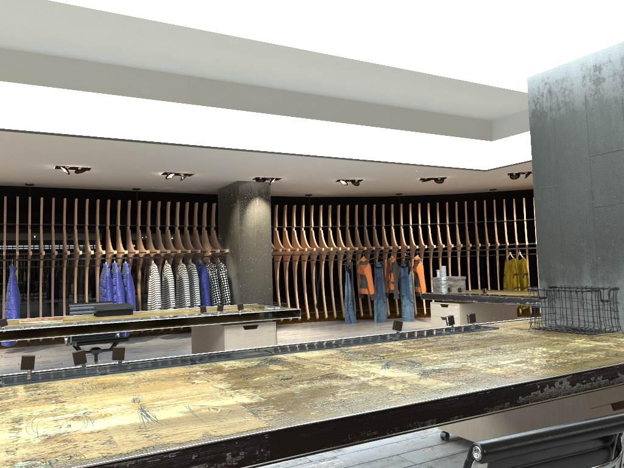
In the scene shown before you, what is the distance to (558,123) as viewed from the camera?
3.73m

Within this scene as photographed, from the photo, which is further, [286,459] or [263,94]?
[263,94]

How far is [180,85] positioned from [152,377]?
2706 mm

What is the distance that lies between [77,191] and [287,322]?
526cm

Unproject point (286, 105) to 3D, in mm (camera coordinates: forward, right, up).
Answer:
(4802, -225, 1057)

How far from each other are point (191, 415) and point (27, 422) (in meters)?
0.51

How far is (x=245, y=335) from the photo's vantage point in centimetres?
550

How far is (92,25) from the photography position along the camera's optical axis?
3.44m

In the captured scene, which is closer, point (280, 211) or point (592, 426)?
point (592, 426)

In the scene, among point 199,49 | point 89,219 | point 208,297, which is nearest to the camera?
point 199,49

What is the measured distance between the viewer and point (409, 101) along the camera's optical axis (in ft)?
17.2

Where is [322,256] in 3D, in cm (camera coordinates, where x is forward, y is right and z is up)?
(1166, 23, -69)

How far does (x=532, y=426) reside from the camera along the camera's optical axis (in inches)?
120

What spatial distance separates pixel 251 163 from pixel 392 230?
483cm

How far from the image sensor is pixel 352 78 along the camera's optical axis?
455cm

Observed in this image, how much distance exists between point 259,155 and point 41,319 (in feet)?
11.8

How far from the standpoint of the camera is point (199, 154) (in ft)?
24.4

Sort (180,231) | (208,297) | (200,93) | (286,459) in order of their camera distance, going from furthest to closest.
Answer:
(180,231) → (208,297) → (200,93) → (286,459)

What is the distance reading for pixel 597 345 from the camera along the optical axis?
2.85 m

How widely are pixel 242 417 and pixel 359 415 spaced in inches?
14.1

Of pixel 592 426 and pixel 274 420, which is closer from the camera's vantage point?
pixel 592 426

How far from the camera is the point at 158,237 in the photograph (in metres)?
10.3

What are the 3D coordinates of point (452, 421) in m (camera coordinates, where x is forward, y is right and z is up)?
(1.82, 0.47, -0.67)
